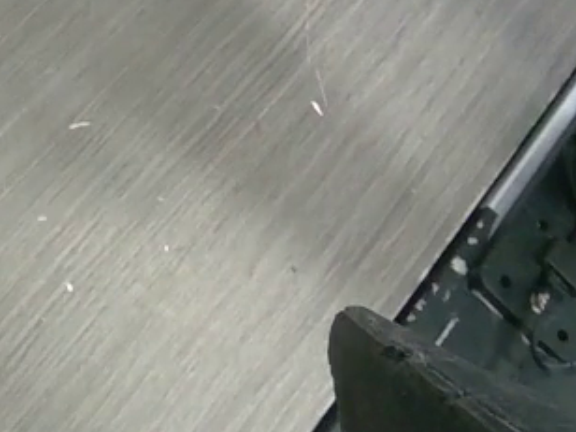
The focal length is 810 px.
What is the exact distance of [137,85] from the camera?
387mm

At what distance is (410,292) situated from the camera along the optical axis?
426 mm

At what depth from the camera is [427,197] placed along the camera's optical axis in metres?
0.443

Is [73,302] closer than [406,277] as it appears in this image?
Yes

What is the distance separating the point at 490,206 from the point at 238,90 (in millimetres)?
149

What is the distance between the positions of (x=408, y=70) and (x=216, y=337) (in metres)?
0.182

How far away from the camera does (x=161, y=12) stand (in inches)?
15.81

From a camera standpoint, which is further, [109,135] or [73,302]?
[109,135]

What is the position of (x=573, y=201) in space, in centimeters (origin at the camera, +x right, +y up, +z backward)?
(14.4, 0.8, -46.7)

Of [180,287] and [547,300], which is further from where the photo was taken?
[547,300]

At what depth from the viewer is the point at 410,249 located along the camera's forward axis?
431 millimetres

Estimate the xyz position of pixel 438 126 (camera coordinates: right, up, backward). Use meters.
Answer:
(0.076, 0.047, -0.456)

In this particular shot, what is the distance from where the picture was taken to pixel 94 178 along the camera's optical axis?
36.7 centimetres

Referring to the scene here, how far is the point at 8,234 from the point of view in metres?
0.344

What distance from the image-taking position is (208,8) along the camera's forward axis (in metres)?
0.413

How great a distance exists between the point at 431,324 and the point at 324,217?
7.5cm

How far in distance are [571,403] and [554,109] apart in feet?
0.527

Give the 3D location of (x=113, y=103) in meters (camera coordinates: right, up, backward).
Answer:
(-0.084, 0.054, -0.380)

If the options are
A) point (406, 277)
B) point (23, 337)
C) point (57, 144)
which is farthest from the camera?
point (406, 277)

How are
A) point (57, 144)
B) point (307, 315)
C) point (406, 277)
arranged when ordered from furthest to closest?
point (406, 277), point (307, 315), point (57, 144)

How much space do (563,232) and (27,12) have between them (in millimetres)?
297

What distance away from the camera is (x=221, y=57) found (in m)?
0.410
